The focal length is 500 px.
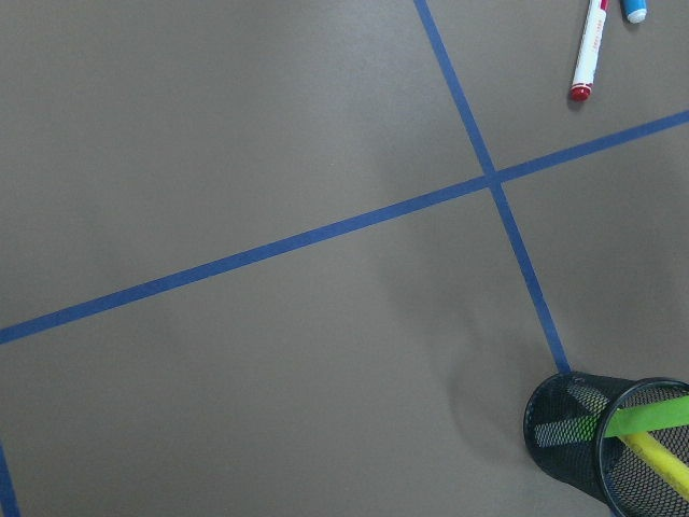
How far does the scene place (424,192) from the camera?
392 mm

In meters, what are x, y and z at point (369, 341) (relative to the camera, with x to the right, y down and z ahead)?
(0.019, 0.060, 0.370)

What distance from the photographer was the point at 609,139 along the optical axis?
1.368 feet

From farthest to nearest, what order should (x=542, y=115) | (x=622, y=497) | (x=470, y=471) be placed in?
(x=542, y=115), (x=470, y=471), (x=622, y=497)

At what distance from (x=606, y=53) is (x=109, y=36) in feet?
1.339

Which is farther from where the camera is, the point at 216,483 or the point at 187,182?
the point at 187,182

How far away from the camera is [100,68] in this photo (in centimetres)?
37.6

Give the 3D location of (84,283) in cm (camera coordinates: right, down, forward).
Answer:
(-18.4, 1.6, 35.4)

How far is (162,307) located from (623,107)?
408 mm

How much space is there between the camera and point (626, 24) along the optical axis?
0.435 m

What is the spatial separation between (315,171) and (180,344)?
0.530 ft

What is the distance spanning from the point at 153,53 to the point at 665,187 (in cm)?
42.8

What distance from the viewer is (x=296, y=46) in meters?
0.397

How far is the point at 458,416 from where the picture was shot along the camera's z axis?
1.214 ft

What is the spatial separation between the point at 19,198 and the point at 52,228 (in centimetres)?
3.2

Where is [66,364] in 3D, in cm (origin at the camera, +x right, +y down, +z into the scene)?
(-19.2, 7.2, 34.5)

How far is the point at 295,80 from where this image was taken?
15.47 inches

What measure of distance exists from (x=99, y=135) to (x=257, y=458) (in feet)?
0.858

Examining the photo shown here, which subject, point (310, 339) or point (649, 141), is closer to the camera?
point (310, 339)

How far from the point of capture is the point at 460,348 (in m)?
0.377

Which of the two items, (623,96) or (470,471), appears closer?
(470,471)

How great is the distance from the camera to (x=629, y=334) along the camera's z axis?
395 mm

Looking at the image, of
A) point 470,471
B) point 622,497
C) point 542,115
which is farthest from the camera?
point 542,115
